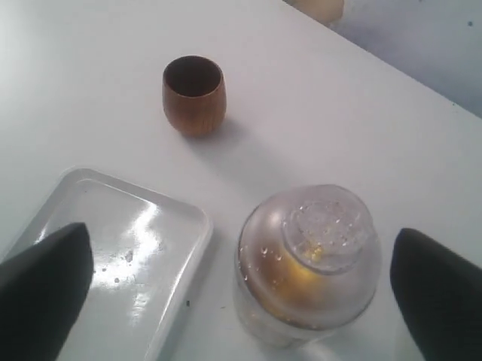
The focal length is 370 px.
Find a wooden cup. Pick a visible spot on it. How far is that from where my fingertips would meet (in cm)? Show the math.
Where the fingertips would meet: pixel (245, 268), depth ≈ 12.0 cm
Wooden cup: pixel (193, 79), depth ≈ 43.2 cm
Forward = object depth − fingertip depth = 43.2 − 12.0 = 31.2 cm
Right of the fingertips ≈ -5.6 cm
Down from the fingertips ≈ -13.3 cm
Total distance = √(forward² + right² + down²) = √(31.2² + (-5.6)² + (-13.3)²) = 34.4 cm
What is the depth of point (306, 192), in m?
0.205
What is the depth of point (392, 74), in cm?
54.2
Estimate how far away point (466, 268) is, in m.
0.092
